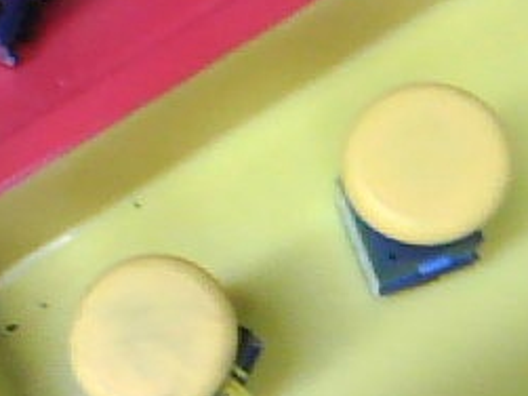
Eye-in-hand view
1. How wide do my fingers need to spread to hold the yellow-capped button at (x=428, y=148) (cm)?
It's about 3.6 centimeters across.
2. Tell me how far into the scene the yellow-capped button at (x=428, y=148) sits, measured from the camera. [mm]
Its depth is about 231 millimeters.
